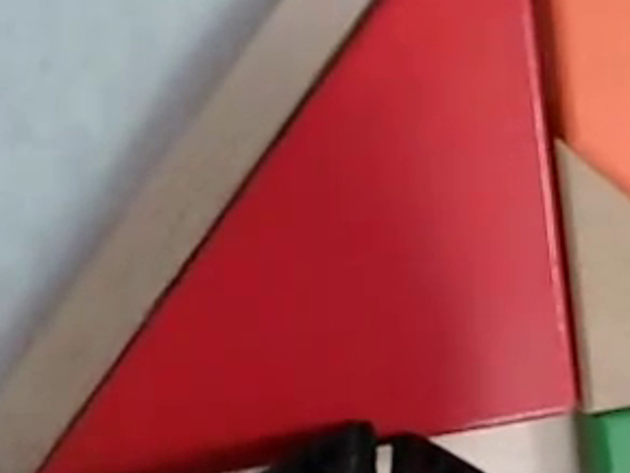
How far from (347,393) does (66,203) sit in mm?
42

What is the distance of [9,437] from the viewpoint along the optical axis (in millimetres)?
120

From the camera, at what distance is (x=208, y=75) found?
0.412 feet

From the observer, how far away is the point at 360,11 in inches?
4.70

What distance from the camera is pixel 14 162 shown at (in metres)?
0.12

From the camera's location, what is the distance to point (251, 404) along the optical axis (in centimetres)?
12.0

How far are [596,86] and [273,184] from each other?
41 mm

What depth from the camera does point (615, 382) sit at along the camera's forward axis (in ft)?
0.40

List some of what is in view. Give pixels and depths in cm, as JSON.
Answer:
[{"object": "red triangle", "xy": [358, 267], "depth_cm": 11.9}]

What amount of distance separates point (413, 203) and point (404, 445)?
0.096ft

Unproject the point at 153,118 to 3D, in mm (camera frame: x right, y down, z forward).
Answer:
(-20, -14, 125)

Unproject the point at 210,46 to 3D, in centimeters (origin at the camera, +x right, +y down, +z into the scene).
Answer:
(-1.3, -2.3, 12.5)

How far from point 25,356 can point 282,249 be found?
0.03 m

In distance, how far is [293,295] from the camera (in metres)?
0.12

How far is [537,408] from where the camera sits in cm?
12.1
